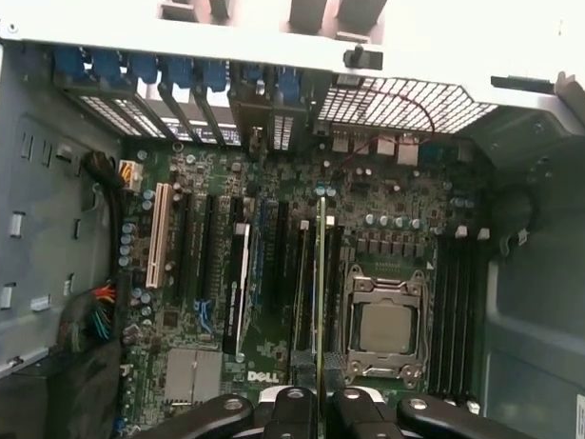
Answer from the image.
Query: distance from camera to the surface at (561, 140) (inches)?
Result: 8.8 in.
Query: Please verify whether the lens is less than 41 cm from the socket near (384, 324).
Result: Yes.
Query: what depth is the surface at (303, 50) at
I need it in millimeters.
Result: 184 mm.
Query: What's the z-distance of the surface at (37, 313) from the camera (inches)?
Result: 8.8 in.
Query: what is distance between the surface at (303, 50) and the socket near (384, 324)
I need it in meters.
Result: 0.231 m.
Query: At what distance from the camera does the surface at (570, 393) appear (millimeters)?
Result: 236 mm.
